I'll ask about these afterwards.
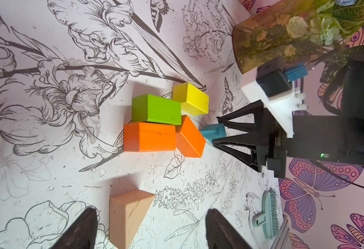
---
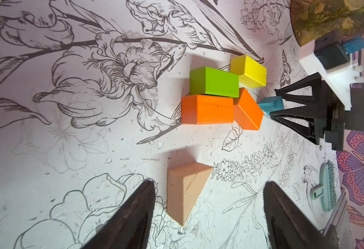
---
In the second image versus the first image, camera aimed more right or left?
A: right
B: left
B
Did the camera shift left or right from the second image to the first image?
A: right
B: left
A
